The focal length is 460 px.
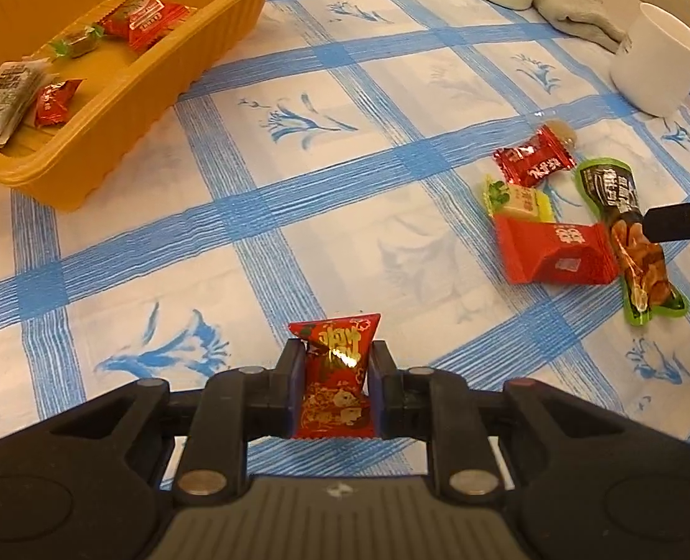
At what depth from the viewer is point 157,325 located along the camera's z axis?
19.3 centimetres

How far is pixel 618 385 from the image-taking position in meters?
0.206

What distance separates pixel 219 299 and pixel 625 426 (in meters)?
0.171

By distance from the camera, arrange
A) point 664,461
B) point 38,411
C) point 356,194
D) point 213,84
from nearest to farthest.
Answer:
point 664,461, point 38,411, point 356,194, point 213,84

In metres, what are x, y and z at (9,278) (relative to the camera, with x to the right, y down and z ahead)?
(-0.169, 0.003, 0.189)

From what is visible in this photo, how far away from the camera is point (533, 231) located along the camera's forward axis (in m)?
0.219

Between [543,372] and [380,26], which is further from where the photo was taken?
[380,26]

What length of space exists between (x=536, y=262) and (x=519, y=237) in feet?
0.054

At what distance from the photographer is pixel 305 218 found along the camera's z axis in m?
0.232

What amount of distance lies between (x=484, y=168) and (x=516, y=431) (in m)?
0.215

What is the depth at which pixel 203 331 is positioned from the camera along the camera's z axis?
0.639 ft

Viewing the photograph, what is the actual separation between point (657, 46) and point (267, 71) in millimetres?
322

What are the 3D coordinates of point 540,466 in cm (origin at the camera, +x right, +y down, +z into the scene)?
(3.3, 3.2, 7.0)

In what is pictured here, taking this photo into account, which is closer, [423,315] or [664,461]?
[664,461]

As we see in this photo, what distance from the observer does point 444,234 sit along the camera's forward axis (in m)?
0.239

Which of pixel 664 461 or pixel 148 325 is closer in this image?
pixel 664 461

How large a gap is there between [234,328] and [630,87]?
0.385m

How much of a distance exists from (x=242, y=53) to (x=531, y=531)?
0.330 m

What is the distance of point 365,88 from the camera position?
293 millimetres

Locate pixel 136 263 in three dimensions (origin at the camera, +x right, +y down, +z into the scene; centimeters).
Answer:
(-9.9, -0.6, 20.5)

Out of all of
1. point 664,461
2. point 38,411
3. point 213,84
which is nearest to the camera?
point 664,461

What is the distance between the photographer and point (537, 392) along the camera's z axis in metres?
0.089

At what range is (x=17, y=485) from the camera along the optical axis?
5.2cm
